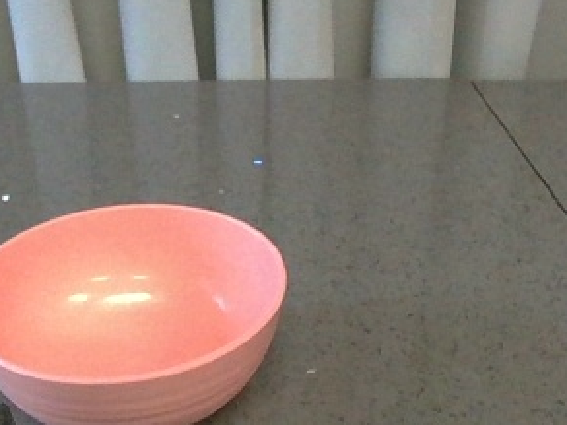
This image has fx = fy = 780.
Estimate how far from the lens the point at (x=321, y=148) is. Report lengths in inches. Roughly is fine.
Maybe 23 inches.

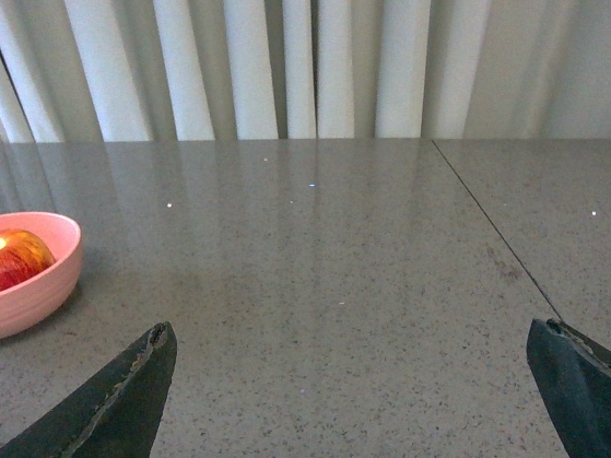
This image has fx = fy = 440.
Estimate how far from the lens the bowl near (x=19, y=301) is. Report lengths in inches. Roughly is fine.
Maybe 12 inches.

